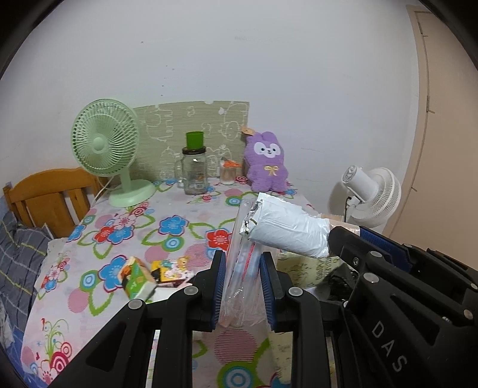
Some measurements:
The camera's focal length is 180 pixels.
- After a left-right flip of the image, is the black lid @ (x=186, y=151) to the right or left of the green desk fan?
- Left.
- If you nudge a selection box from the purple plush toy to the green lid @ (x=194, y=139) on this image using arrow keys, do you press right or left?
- Left.
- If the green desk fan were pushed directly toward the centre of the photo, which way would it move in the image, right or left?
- Right.
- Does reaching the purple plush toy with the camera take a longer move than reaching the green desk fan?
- Yes.
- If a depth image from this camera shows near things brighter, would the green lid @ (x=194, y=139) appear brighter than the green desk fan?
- No.
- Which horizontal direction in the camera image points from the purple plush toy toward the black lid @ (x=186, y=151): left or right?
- Left.
